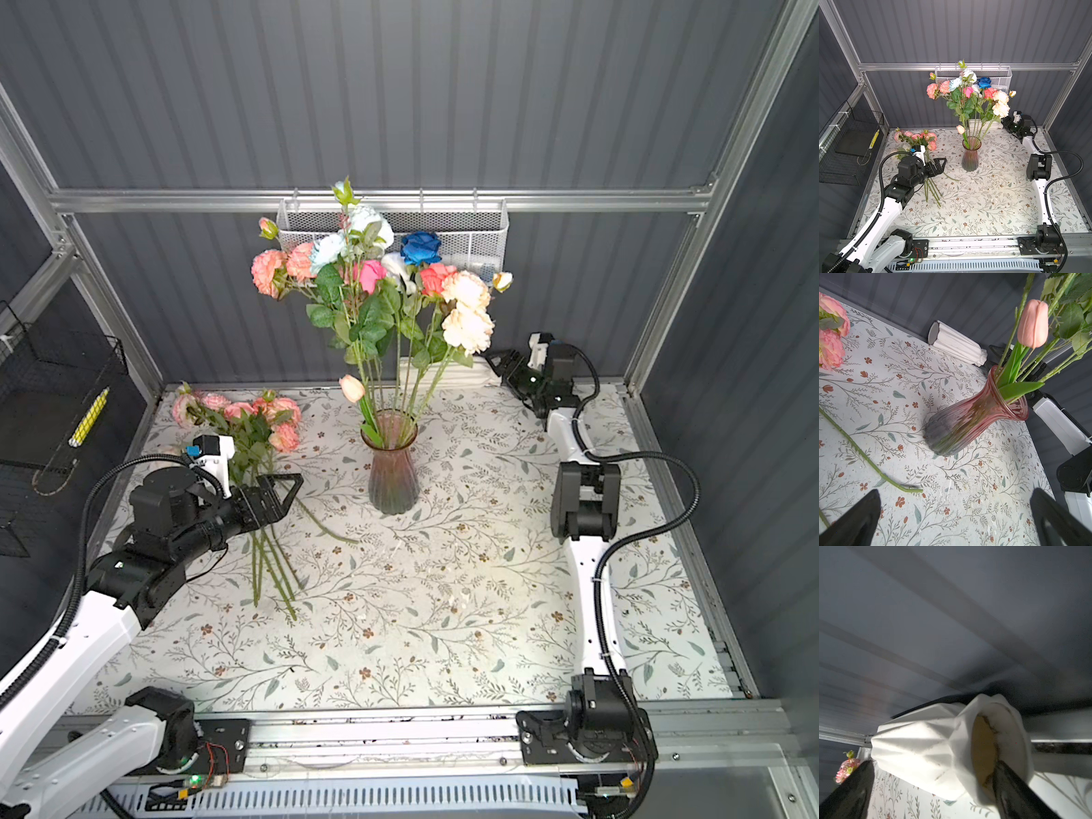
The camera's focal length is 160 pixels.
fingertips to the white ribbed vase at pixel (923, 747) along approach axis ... 1.9 centimeters
